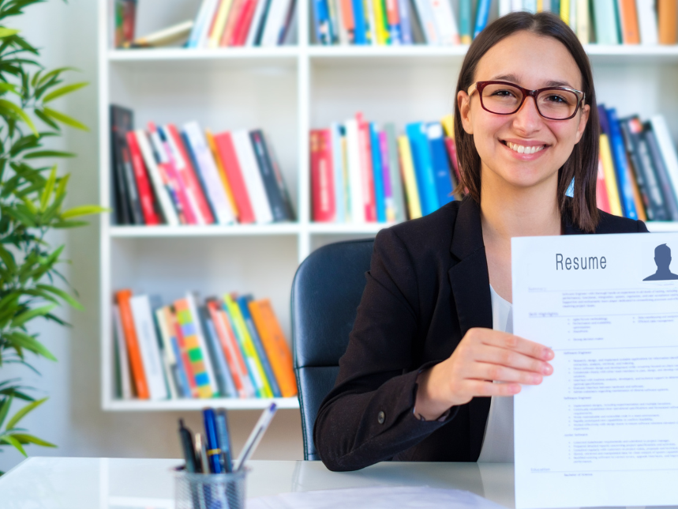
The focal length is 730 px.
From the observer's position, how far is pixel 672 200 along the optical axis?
1.98m

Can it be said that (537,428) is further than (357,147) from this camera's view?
No

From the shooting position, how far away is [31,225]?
6.44ft

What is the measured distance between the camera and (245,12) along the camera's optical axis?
208cm

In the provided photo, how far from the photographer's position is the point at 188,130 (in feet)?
6.90

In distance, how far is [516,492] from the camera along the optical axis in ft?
2.47

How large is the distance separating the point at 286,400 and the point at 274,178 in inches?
24.9

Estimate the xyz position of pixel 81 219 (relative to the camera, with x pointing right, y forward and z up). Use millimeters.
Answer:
(-824, 2378, 113)

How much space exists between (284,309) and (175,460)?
1.35 meters

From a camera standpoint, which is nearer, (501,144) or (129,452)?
(501,144)

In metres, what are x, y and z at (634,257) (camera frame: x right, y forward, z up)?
(0.31, 0.74, 0.00)

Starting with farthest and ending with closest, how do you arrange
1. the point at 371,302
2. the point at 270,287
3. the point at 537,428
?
the point at 270,287, the point at 371,302, the point at 537,428

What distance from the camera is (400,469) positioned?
37.3 inches

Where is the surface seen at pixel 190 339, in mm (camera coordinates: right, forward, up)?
(-426, 2116, -244)

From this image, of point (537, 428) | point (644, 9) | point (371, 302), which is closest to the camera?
point (537, 428)

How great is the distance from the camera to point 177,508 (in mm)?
694

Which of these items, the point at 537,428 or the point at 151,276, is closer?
the point at 537,428

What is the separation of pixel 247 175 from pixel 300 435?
836 mm

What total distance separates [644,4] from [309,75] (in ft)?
3.12

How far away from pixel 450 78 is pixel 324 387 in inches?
52.3

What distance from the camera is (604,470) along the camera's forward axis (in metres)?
0.75

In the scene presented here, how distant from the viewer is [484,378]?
30.6 inches

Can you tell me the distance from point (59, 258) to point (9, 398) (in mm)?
511
